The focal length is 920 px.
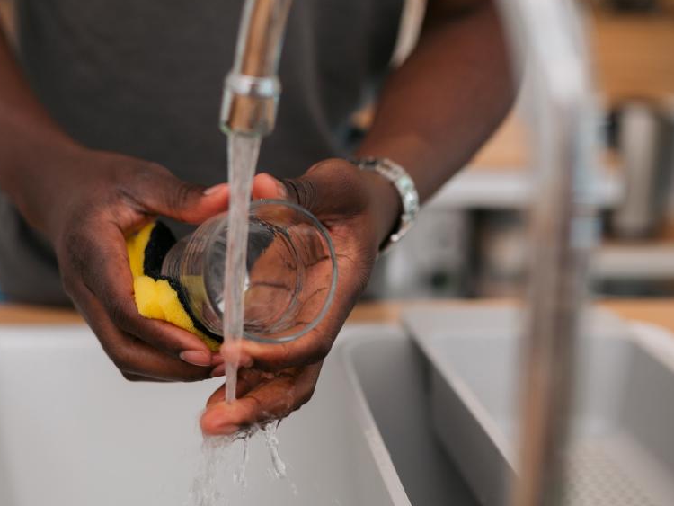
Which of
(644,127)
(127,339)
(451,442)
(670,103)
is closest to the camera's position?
(127,339)

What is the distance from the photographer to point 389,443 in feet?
2.45

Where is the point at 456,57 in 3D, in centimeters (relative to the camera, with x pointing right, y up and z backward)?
(10, 16, -78)

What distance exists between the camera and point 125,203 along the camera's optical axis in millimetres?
514

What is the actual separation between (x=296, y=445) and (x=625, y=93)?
208 centimetres

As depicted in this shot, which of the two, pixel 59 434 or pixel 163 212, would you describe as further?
pixel 59 434

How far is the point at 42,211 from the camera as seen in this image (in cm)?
61

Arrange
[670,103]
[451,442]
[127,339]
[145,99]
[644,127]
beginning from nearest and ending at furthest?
[127,339] < [451,442] < [145,99] < [644,127] < [670,103]

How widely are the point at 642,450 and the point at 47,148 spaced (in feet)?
1.70

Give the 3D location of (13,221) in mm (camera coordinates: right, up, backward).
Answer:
(-307, 30, -865)

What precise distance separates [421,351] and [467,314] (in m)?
0.11

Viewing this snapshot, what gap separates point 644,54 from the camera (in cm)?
249

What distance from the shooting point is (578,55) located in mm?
230

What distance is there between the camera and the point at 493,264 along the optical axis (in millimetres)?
1841

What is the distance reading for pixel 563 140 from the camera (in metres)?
0.22

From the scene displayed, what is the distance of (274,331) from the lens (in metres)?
0.48

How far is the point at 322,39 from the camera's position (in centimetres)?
86

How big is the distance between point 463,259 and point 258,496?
1.11 metres

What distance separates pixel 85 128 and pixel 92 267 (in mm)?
376

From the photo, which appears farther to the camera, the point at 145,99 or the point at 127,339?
the point at 145,99

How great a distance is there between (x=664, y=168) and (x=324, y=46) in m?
1.21

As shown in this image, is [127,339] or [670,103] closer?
[127,339]

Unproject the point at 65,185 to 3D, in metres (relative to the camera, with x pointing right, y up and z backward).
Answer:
(-0.17, 0.04, -0.57)
